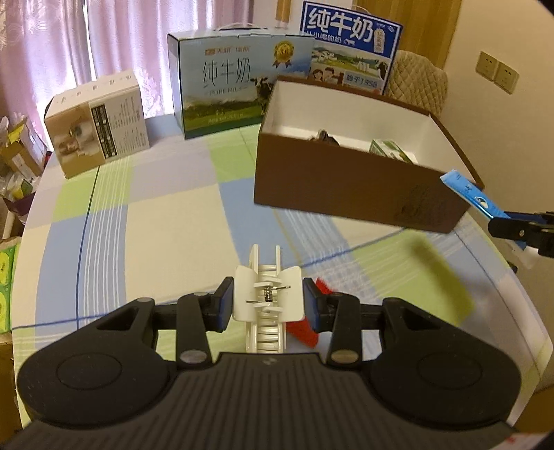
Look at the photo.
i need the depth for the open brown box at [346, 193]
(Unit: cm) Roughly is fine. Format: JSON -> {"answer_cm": 34}
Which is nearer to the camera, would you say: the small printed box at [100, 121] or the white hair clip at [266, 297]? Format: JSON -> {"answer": "white hair clip"}
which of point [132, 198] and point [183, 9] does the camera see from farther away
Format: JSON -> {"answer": "point [183, 9]"}
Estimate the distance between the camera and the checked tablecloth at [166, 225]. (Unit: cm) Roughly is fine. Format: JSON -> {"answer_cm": 34}
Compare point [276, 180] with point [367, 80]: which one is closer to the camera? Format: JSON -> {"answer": "point [276, 180]"}
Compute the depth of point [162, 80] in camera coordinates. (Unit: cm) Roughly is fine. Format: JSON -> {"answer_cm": 116}
